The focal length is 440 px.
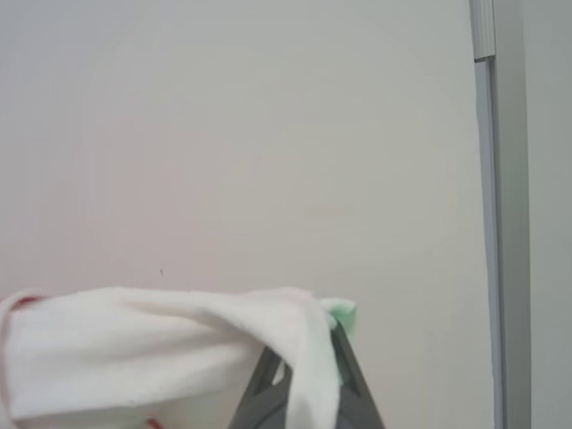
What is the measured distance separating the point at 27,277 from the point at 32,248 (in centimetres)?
2.4

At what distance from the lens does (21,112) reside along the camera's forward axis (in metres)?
0.36

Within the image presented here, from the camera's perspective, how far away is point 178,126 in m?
0.34

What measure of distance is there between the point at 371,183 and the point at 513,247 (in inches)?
4.60

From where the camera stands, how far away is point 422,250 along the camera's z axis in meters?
0.32

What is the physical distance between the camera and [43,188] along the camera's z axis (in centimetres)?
36.1

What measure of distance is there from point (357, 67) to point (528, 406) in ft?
0.97

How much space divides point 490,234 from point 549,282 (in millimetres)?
61

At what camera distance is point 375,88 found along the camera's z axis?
1.072ft

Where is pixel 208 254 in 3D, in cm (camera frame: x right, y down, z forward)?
(-6.0, 3.1, 33.9)

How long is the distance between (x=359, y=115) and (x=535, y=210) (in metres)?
0.15

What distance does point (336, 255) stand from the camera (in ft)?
1.08

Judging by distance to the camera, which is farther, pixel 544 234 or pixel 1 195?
pixel 1 195

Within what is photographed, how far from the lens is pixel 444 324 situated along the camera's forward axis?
0.33 meters

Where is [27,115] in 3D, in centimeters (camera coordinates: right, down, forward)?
(-20.3, -7.8, 36.0)

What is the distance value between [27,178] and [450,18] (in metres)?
0.34

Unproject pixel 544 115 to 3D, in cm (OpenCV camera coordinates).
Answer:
(18.9, -7.2, 31.9)

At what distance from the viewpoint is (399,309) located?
12.87 inches

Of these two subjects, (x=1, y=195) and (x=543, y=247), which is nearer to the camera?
(x=543, y=247)

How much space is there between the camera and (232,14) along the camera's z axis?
33.9 centimetres
